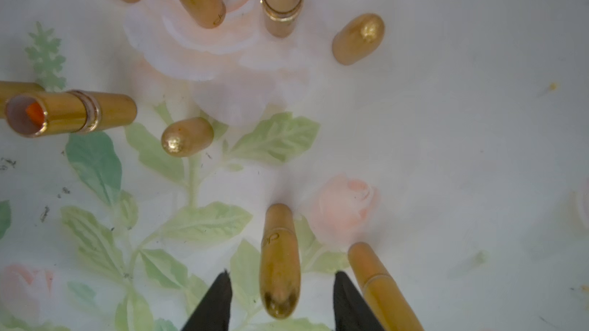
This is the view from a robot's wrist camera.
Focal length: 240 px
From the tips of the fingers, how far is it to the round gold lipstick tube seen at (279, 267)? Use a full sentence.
Distance from the claw tips to the round gold lipstick tube seen at (279, 267) is estimated at 0.8 centimeters.
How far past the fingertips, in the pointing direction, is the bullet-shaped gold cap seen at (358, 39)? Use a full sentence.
The along-axis distance from the fingertips to the bullet-shaped gold cap seen at (358, 39) works out to 6.2 centimeters.
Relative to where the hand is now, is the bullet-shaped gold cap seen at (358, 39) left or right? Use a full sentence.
The lateral correction needed for the bullet-shaped gold cap seen at (358, 39) is to the right.
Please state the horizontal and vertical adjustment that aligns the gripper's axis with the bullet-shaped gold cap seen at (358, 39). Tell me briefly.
Shift 3.6 centimeters right and 7.8 centimeters up.
